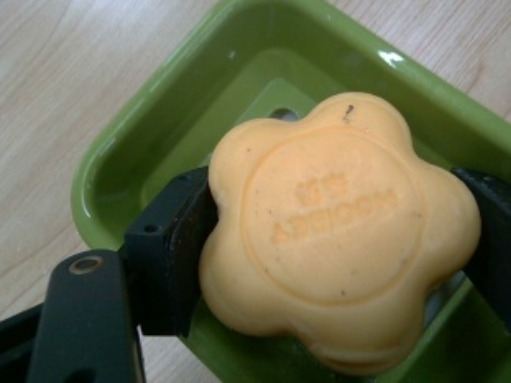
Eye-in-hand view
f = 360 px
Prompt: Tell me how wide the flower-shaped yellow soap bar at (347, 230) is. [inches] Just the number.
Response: 1.9

